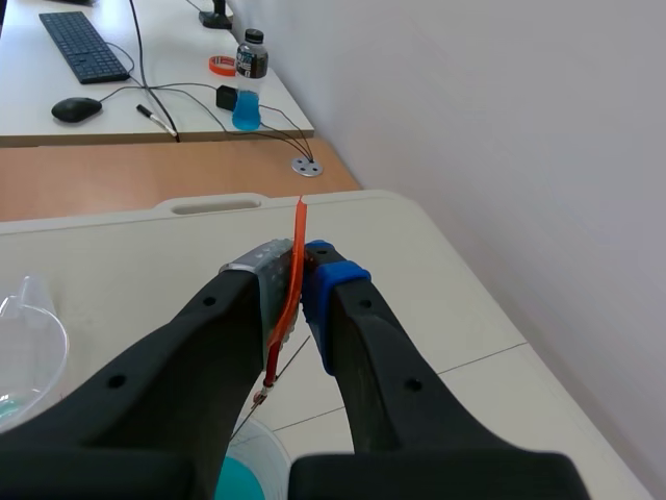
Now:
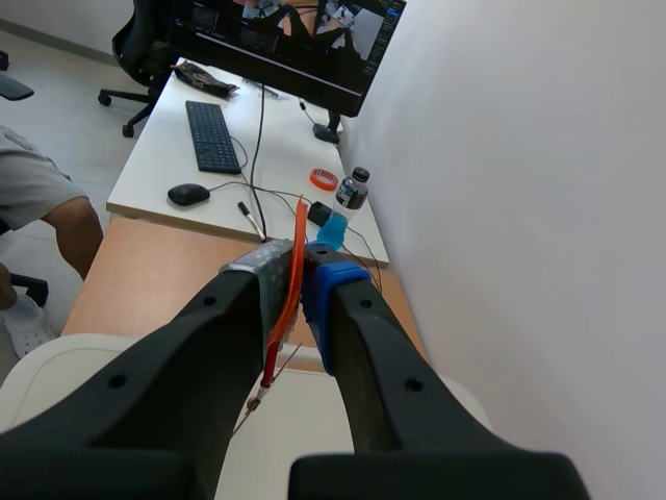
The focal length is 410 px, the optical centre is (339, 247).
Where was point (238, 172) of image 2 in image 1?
[127, 76]
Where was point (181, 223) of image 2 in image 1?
[80, 139]
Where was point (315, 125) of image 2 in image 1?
[201, 13]
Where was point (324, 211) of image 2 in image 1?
[231, 94]
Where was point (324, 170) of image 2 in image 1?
[222, 56]
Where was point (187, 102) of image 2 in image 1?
[41, 15]
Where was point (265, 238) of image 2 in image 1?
[177, 133]
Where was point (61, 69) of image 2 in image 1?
out of view
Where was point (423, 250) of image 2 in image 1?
[342, 104]
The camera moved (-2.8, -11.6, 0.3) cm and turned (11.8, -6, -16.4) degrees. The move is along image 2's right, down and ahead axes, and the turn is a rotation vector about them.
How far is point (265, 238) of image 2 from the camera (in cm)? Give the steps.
Match in image 1: (177, 133)
Lens distortion: small
With the camera's turn undone = (177, 133) rotated by (-11.8, 6, 16.4) degrees = (254, 189)
Disparity in y = 189 - 238 = -49 px
Pixels from centre = 189 - 247 = -58 px
Depth = (focal length * move down - pixels from centre * move ahead) / disparity = (410 * (-11.6) - (-58) * 0.3) / (-49) = (-4756 - (-17.4)) / (-49) = -4738.6 / (-49) = 96.7 cm
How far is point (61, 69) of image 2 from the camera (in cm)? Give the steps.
Match in image 1: out of view, so can't triangulate
Depth ~ 243.4 cm
